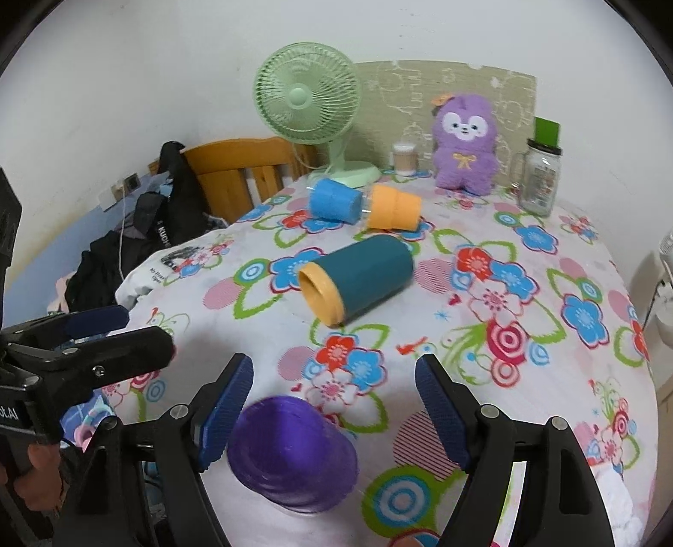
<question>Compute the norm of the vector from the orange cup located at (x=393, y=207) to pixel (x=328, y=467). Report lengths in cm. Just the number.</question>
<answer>31.8</answer>
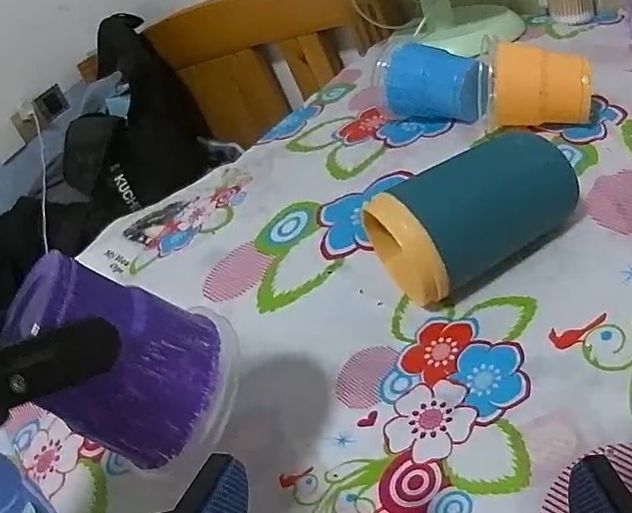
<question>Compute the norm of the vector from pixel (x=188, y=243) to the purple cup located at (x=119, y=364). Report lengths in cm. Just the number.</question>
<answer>29.2</answer>
